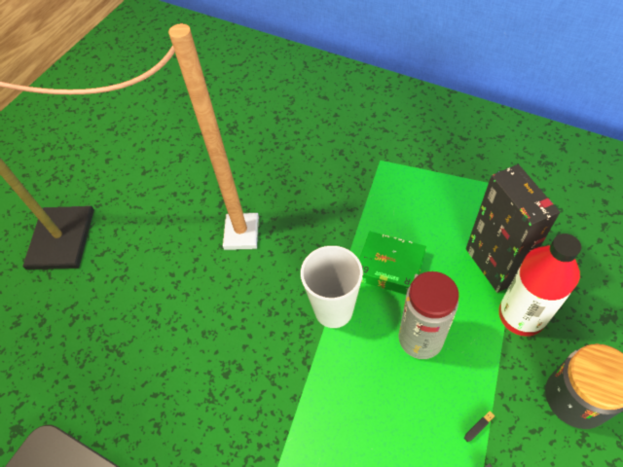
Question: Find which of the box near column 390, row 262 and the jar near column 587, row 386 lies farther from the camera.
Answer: box

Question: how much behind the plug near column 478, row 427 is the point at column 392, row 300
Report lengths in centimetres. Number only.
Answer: 11

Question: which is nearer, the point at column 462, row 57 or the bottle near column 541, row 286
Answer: bottle near column 541, row 286

